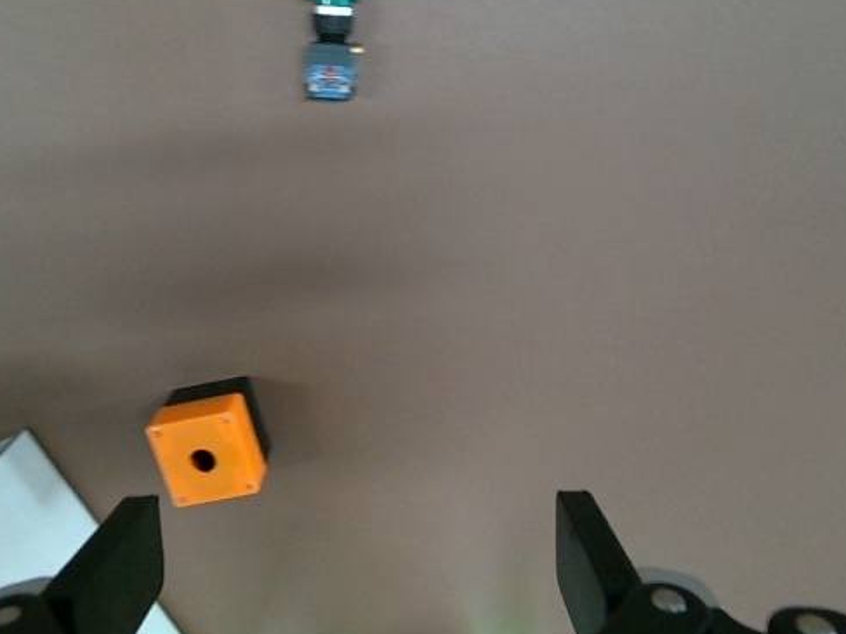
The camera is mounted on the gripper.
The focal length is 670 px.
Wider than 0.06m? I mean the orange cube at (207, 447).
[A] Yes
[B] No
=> A
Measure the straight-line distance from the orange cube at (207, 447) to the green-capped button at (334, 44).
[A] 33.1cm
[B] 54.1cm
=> A
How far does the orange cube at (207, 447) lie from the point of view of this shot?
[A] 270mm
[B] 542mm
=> B
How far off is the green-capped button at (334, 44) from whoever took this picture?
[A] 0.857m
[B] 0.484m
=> B
